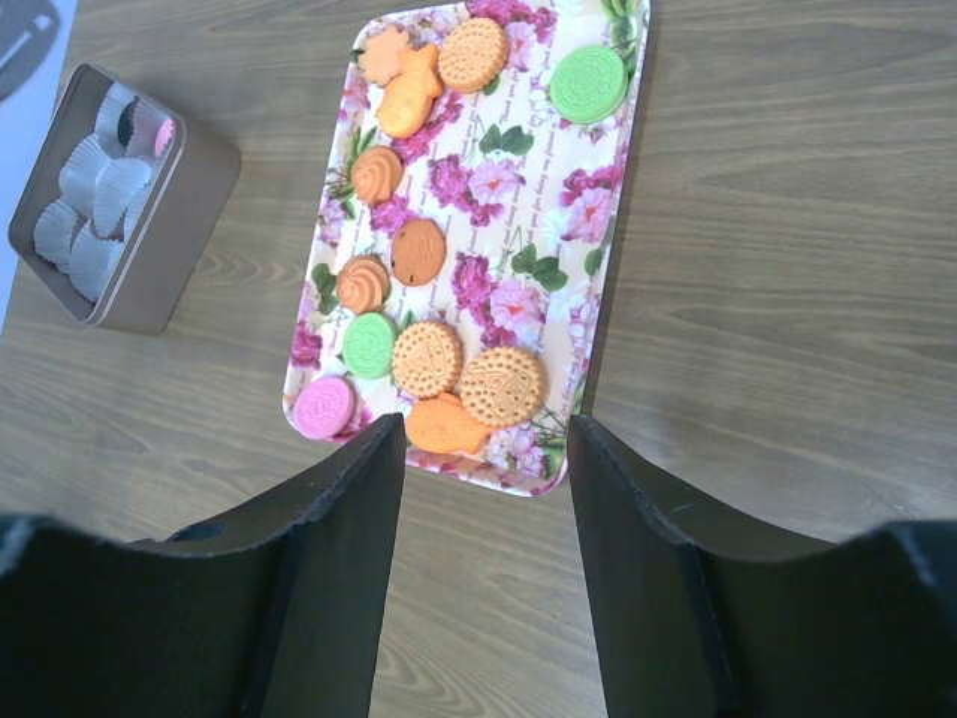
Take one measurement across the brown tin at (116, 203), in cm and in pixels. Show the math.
True size ≈ 19.0 cm
Opposite edges: (67, 308), (164, 106)
Apparent size = sqrt((164 - 67)^2 + (308 - 106)^2) = 224 px
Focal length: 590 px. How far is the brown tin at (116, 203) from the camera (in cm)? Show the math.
Distance from the camera = focal length * true size / apparent size = 590 * 19.0 / 224 = 50.0 cm
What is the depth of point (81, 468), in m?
0.543
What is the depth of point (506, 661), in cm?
33.2
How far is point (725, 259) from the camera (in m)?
0.298
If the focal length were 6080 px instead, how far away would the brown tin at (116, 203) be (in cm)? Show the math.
Distance from the camera = focal length * true size / apparent size = 6080 * 19.0 / 224 = 515.7 cm
